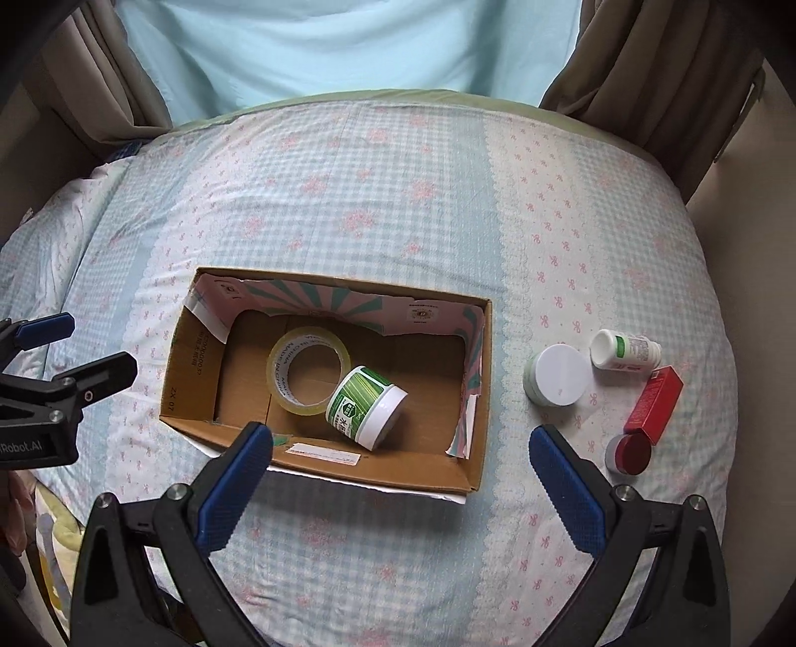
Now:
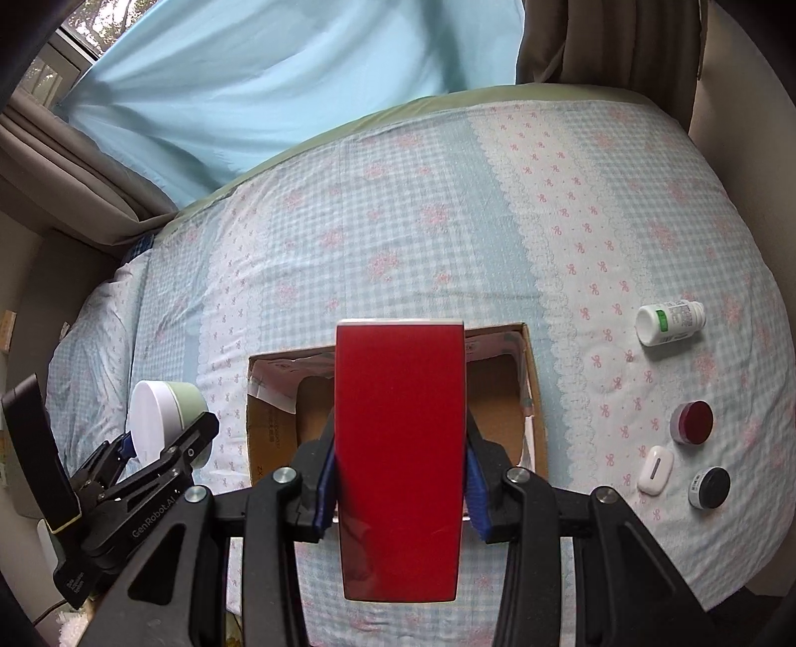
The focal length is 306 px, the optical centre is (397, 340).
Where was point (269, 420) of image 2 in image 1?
[198, 342]
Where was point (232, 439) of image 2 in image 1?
[154, 361]
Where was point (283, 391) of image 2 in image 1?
[220, 317]
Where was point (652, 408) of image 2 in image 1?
[591, 430]
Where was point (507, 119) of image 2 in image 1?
[519, 131]
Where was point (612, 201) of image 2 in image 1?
[595, 231]
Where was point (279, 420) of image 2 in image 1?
[208, 345]
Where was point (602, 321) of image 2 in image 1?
[559, 333]
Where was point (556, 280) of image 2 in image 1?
[523, 282]
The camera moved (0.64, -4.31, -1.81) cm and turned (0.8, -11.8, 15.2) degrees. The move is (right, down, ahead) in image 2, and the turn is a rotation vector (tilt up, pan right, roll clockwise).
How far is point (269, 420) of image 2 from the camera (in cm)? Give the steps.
In image 1: (198, 342)
Lens distortion: too large to triangulate
Depth ~ 35.2 cm
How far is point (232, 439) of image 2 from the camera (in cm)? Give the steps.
In image 1: (154, 361)
Lens distortion: too large to triangulate
Depth ~ 43.9 cm
